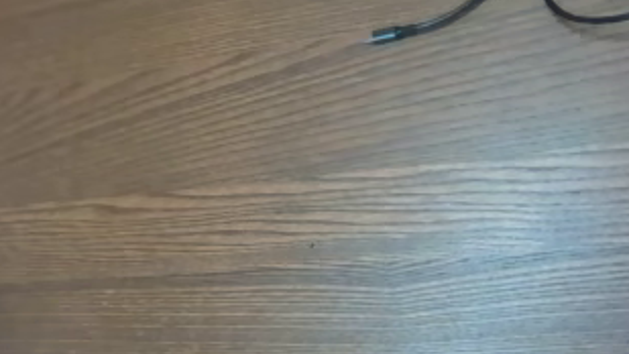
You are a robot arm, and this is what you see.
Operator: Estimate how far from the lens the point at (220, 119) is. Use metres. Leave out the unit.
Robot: 0.587
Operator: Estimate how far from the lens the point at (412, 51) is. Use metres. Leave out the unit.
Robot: 0.539
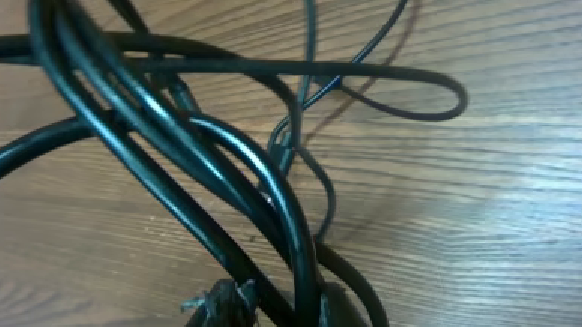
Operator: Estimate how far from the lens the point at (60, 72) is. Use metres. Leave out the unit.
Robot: 0.095
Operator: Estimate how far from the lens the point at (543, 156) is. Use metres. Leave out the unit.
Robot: 0.288
